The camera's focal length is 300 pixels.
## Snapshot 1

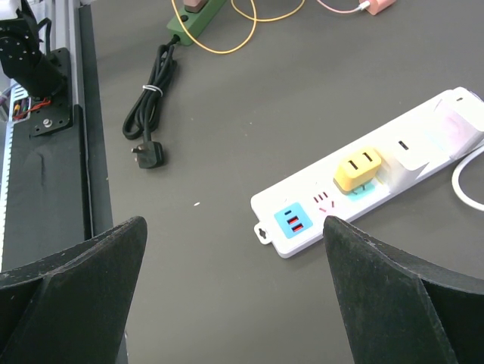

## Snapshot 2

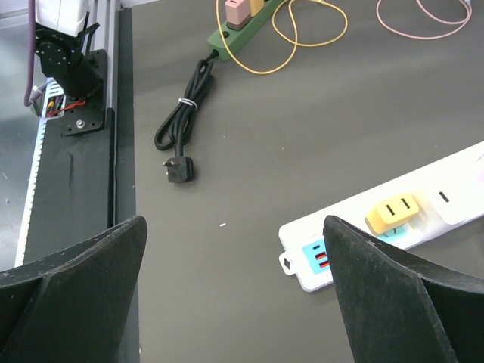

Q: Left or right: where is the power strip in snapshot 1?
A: Right.
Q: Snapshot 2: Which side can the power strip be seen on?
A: Right.
